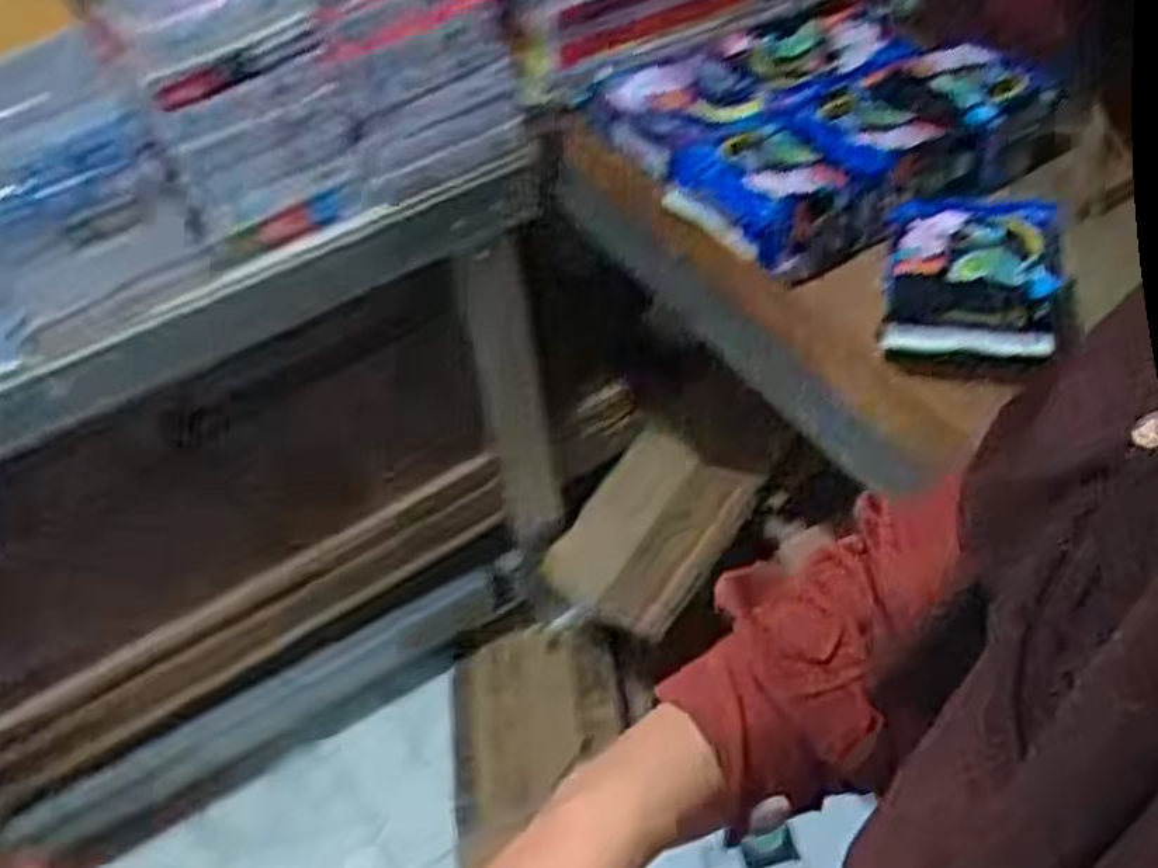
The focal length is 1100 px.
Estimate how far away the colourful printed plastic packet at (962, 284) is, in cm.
87.3
